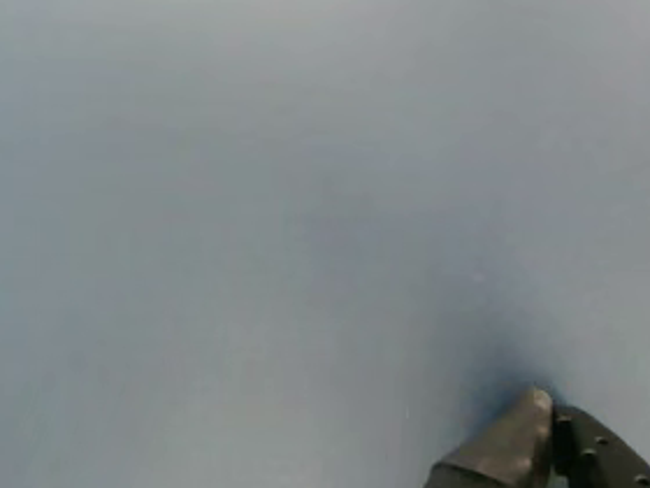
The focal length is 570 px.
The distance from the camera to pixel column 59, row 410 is 5.8 in.
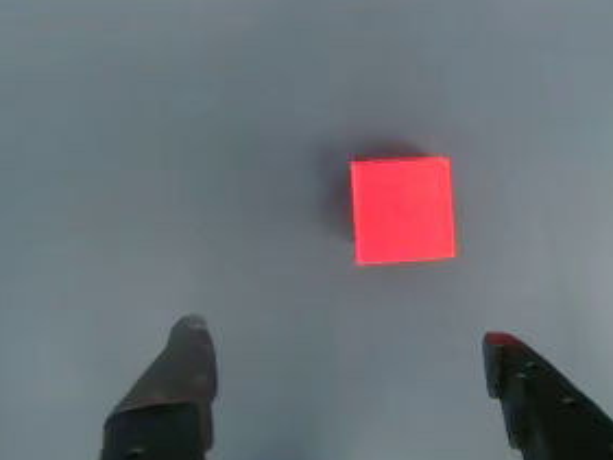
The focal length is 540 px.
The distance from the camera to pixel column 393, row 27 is 6.9 in.
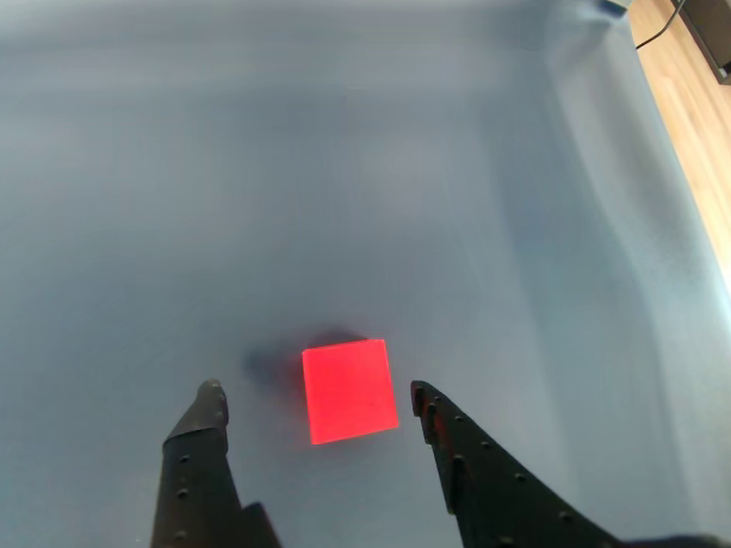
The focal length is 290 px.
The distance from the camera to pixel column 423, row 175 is 7.6 in.
